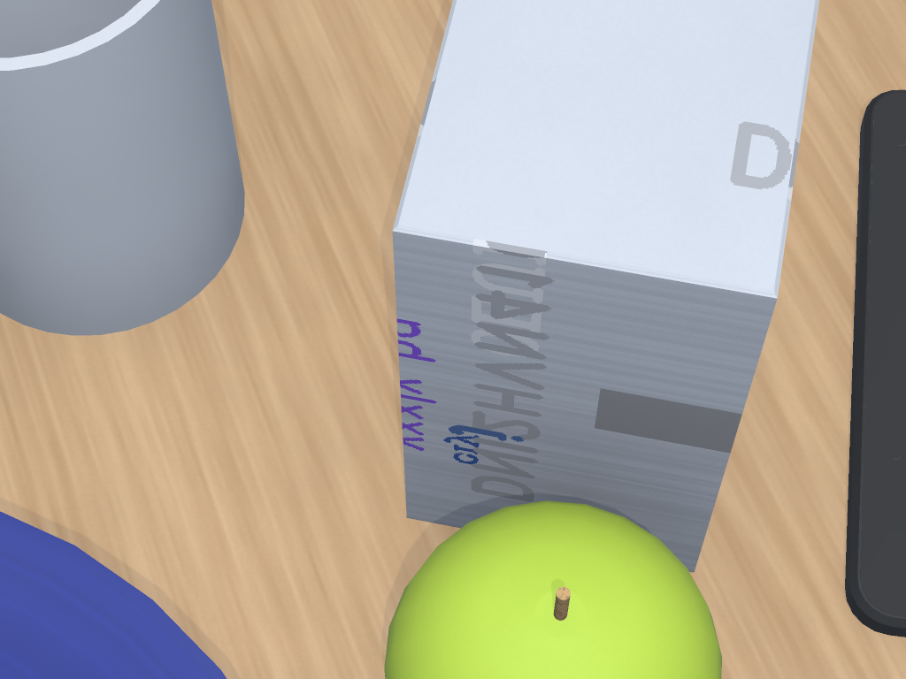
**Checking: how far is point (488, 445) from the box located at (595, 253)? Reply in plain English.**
Just about 7.6 cm.

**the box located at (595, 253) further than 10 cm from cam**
Yes

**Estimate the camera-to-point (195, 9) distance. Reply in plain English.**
Point (195, 9) sits about 37.2 cm away.

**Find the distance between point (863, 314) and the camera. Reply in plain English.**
Maybe 42.8 cm.

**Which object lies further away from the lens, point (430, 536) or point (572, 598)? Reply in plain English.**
Point (430, 536) is farther.

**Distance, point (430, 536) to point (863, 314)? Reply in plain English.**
11.2 cm

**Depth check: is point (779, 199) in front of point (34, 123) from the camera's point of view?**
Yes

